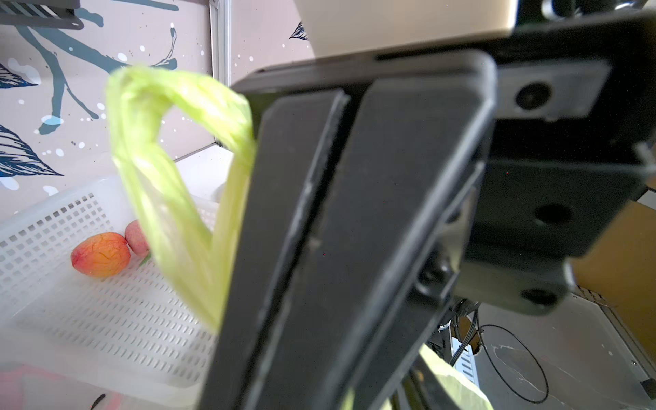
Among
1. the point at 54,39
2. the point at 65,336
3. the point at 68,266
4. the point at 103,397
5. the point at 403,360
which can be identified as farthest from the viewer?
the point at 54,39

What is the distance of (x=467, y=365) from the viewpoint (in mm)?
420

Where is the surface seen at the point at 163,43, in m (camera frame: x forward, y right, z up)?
(0.584, -0.414, 0.373)

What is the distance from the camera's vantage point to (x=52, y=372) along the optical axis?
8.40 inches

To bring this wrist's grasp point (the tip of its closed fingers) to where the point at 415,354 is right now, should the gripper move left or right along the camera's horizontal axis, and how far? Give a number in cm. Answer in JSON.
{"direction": "right", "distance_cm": 2.1}

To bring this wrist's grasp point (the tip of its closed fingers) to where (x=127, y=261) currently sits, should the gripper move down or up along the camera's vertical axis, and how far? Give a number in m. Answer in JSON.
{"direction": "down", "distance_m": 0.045}

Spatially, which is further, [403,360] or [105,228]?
[105,228]

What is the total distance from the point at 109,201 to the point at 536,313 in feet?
1.902

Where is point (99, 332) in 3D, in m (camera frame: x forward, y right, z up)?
(0.324, -0.321, -0.175)

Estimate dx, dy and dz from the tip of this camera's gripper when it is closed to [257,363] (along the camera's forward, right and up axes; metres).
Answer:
(-0.059, -0.011, 0.026)

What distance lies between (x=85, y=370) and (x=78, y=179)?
1.542 ft

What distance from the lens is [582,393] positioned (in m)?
0.439

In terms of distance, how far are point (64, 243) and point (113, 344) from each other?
0.588 ft

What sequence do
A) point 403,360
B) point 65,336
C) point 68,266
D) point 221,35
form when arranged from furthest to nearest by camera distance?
point 221,35 → point 68,266 → point 65,336 → point 403,360

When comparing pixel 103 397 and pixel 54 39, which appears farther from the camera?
pixel 54 39

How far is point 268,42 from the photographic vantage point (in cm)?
65.5

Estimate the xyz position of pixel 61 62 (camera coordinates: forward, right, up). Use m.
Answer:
(0.429, -0.495, 0.242)

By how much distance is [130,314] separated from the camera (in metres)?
0.349

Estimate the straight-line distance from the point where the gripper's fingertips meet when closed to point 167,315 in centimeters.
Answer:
38.3

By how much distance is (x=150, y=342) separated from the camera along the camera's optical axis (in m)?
0.329

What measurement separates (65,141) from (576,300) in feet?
4.273

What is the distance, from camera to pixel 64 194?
36.5cm

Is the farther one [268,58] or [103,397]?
[268,58]

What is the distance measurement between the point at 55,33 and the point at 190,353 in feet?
1.866

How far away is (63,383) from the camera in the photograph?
0.920ft

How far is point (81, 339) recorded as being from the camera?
0.314 m

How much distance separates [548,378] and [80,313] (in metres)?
0.815
